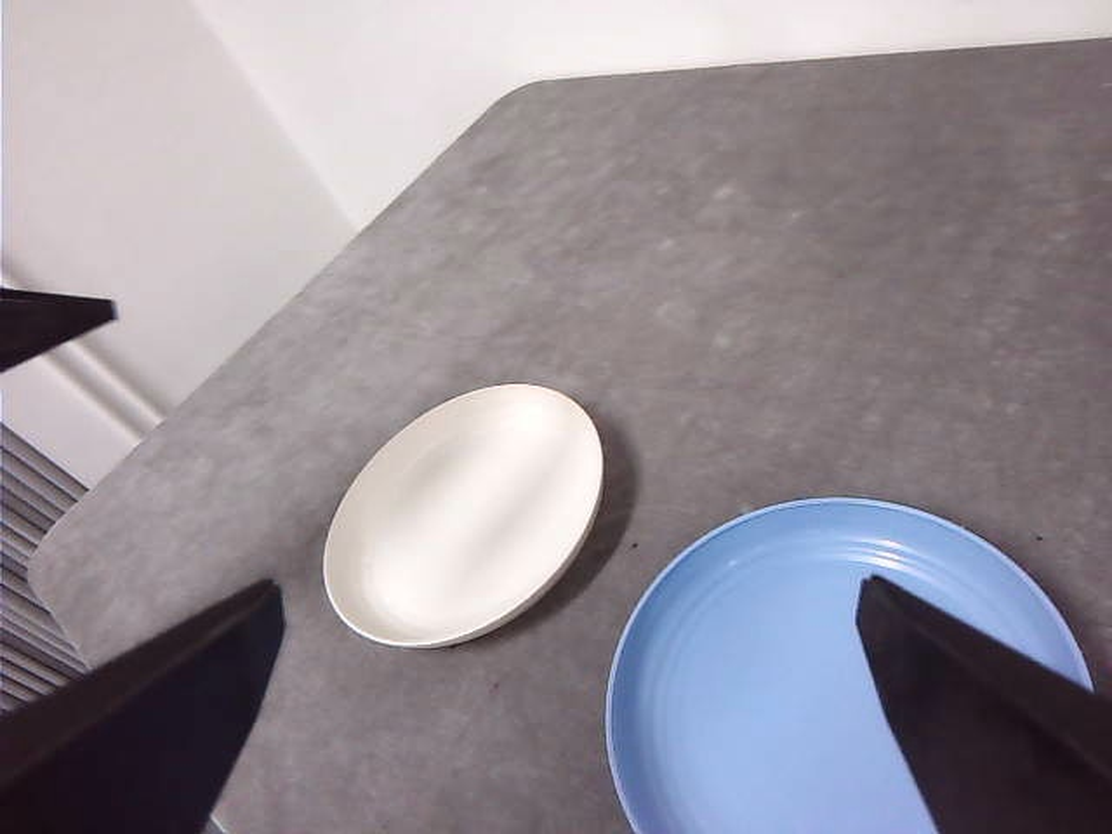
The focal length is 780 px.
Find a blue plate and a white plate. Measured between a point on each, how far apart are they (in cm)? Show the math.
Blue plate: at (747, 725), depth ≈ 35.9 cm
White plate: at (469, 513), depth ≈ 52.3 cm
Offset in the image plane ≈ 16.6 cm
Depth offset = 52.3 - 35.9 = 16.4 cm
Distance = sqrt(offset in the image plane^2 + depth offset^2) = sqrt(16.6^2 + 16.4^2) = 23.3 cm
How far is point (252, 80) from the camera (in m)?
1.366
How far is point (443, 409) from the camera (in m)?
0.582
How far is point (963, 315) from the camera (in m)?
0.475
